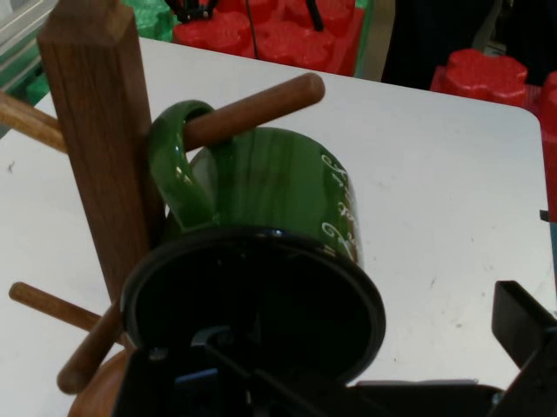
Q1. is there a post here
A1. yep

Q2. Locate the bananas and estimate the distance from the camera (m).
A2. I don't see any bananas in this image.

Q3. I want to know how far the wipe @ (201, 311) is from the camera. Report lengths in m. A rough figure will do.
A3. There isn't a wipe in this view.

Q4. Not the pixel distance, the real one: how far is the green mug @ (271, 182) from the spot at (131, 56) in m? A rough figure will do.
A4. Around 0.06m.

